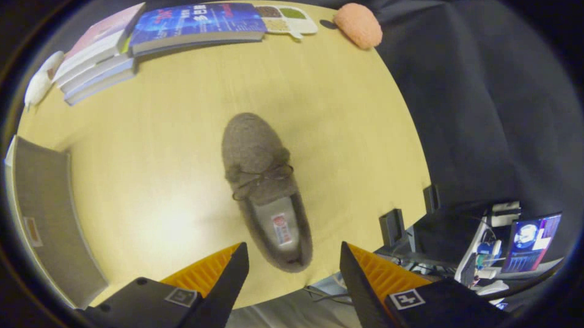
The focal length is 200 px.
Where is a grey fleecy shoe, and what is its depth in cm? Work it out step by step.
Pixel: (256, 156)
Endpoints: (237, 201), (297, 185)
Apparent size = √((297 - 237)² + (201 - 185)²) = 62 px
Real size ≈ 7.0 cm
Distance from the camera = focal length × real size / apparent size = 200 × 7.0 / 62 = 22.6 cm
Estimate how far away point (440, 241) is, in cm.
109.8
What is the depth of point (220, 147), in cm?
26.9
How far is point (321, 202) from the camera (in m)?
0.324
